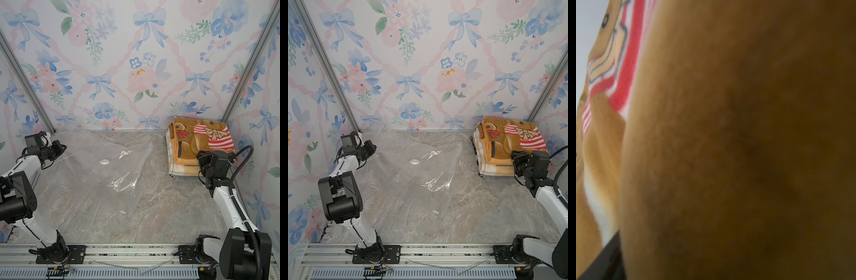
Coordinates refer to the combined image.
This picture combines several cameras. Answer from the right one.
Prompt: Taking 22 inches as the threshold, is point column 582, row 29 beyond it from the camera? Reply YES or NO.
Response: NO

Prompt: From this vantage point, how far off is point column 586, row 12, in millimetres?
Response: roughly 275 millimetres

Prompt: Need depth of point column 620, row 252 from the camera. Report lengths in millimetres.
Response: roughly 62 millimetres

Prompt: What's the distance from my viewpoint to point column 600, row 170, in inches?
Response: roughly 3.9 inches

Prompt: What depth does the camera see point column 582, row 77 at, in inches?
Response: roughly 12.5 inches

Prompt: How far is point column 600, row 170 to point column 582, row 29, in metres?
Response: roughly 0.361 metres

